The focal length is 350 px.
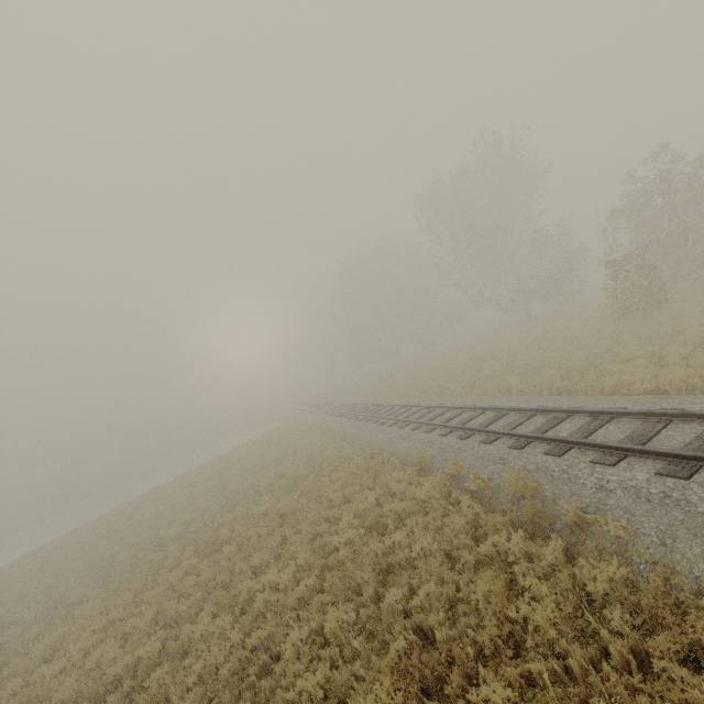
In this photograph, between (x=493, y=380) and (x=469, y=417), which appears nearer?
(x=469, y=417)

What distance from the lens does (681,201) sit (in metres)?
17.8

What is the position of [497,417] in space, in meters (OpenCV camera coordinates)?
(5.01, 2.25, 12.10)

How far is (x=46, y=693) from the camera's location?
8.21 m

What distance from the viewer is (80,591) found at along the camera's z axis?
1418 cm

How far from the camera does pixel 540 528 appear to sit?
6762 mm

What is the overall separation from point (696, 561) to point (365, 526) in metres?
6.68

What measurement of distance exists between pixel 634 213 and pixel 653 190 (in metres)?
1.47

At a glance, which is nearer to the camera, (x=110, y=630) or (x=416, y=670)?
(x=416, y=670)

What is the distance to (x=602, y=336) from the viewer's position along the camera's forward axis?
16.3 metres

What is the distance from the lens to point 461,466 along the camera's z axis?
31.6 feet

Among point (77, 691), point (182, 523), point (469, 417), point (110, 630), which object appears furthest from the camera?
point (182, 523)

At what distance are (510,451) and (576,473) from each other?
84.2 inches

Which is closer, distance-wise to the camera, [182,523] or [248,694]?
[248,694]

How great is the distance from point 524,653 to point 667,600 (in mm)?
1989

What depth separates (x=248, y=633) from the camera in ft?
25.9

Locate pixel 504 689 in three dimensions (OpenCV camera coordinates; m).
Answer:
(1.81, 4.01, 4.19)

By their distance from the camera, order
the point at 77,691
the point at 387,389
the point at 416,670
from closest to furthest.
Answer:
the point at 416,670, the point at 77,691, the point at 387,389

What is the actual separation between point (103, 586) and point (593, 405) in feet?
63.7

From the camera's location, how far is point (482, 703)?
418 cm
